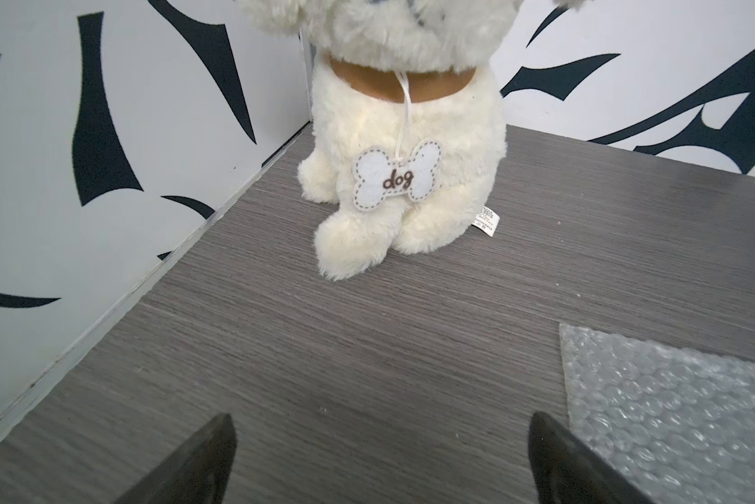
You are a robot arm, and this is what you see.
Q: Quick one: lateral offset from the jaws to the bubble wrap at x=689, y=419? Answer in a sentence.
A: I need to move sideways to line up with the bubble wrap, and the move is 6.7 in right.
Q: How far does the arm still need to advance before the fingertips are even with the bubble wrap? Answer in a sentence.
A: The gripper's remaining advance to be level with the bubble wrap is 1.8 in.
